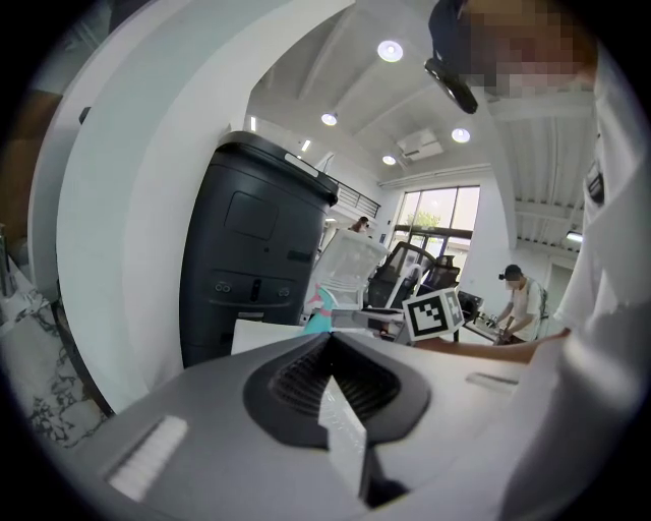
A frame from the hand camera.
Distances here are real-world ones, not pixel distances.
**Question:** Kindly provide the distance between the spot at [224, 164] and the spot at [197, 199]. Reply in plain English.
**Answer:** ~5.3 inches

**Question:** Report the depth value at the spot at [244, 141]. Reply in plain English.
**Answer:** Around 13.0 inches.

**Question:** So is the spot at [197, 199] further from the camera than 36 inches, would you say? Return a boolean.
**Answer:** False

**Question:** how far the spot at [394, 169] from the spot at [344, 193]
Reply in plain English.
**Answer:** 100.0 inches

